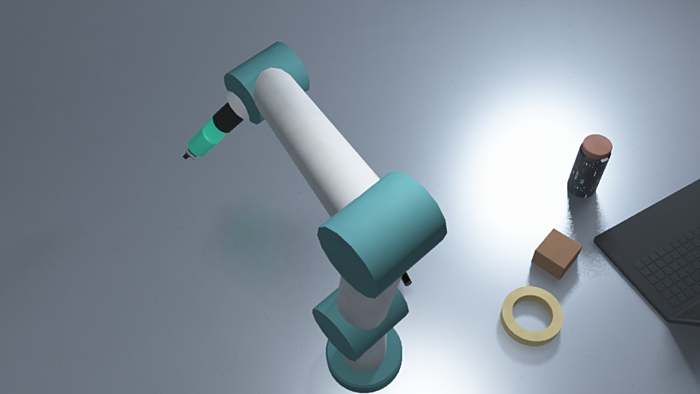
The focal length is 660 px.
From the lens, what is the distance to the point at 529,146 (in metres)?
1.52

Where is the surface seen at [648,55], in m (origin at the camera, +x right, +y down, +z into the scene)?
(0.750, -0.354, 1.666)

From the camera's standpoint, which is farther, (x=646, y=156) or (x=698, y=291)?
(x=646, y=156)

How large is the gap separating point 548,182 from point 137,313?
910 mm

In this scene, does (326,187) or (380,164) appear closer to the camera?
(326,187)

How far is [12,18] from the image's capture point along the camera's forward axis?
188.6cm

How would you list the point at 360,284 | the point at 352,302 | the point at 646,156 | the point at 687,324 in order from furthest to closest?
the point at 646,156, the point at 687,324, the point at 352,302, the point at 360,284

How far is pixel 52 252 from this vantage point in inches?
56.02

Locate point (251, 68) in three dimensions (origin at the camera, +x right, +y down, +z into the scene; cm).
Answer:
(-17.5, -22.9, 118.4)

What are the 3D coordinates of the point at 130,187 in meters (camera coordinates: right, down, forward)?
(-0.501, -0.022, 1.513)

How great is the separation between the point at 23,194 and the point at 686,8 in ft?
5.67

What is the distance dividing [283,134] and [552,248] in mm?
610

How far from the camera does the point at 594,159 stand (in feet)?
4.35

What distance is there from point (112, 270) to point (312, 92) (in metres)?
0.64

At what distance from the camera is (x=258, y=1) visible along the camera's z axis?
73.62 inches

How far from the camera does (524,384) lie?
3.951 feet

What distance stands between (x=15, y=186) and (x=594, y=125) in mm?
1348

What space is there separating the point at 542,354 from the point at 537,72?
0.74 metres

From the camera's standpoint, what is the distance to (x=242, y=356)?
49.73 inches

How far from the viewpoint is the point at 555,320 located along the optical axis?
4.088 feet

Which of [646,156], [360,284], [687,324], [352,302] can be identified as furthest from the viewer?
[646,156]

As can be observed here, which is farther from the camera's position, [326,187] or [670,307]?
[670,307]

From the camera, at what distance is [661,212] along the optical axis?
4.545 feet
